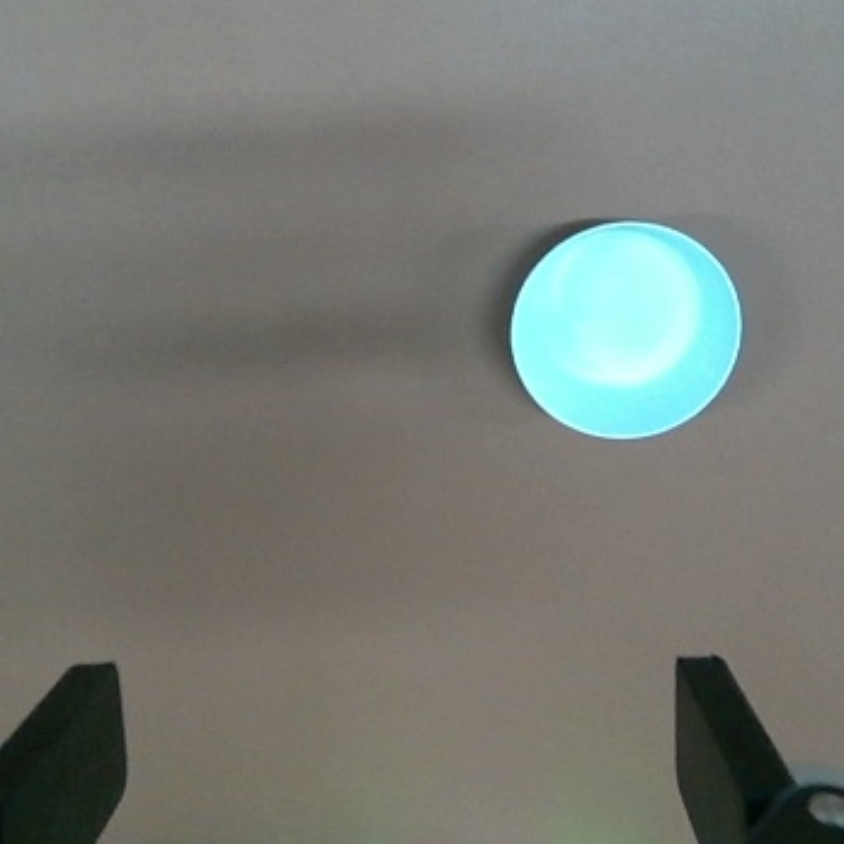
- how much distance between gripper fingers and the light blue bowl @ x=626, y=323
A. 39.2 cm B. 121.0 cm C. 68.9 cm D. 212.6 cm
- A. 39.2 cm
